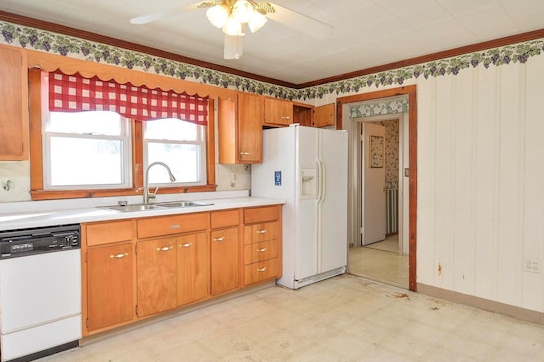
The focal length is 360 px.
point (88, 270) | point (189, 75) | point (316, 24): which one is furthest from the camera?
point (189, 75)

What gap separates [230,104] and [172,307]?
2.11 metres

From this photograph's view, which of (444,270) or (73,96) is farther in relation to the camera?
(444,270)

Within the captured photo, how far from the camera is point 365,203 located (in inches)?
221

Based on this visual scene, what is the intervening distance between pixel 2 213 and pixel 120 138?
1.10 meters

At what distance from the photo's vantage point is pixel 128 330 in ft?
9.14

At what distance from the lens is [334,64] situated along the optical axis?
12.9ft

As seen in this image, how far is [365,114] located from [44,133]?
3782 millimetres

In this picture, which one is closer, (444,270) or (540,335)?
(540,335)

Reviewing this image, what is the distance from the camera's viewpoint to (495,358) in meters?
2.42

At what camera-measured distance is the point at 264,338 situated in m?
2.69

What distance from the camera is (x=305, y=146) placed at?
377 centimetres

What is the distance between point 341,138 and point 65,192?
2874 mm

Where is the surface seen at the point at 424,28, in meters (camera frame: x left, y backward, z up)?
(-1.26, -2.91, 1.26)

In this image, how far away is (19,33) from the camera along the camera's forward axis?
2.71 meters

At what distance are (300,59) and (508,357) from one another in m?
3.10

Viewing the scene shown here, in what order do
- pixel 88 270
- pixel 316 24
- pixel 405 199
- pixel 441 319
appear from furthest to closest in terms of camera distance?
pixel 405 199 → pixel 441 319 → pixel 88 270 → pixel 316 24

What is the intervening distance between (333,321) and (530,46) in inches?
112

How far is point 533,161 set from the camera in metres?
2.98

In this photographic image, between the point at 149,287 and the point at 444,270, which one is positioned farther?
the point at 444,270

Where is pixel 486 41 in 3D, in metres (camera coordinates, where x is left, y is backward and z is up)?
(-1.92, -3.17, 1.25)

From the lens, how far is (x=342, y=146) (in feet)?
13.8

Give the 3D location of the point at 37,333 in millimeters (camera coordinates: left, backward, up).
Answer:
(1521, -2316, -988)
